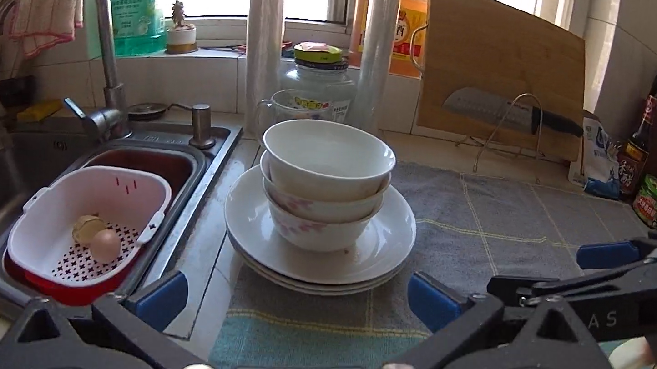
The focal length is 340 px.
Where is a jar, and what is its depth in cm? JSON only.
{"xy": [318, 72], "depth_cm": 45.4}
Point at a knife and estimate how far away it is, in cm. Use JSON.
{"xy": [480, 105], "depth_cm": 46.5}
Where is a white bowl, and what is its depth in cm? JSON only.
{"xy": [318, 160], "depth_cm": 30.0}
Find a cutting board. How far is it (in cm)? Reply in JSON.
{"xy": [495, 47], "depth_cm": 44.9}
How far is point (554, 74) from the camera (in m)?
0.449
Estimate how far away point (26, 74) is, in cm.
54.7
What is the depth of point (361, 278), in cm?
25.0
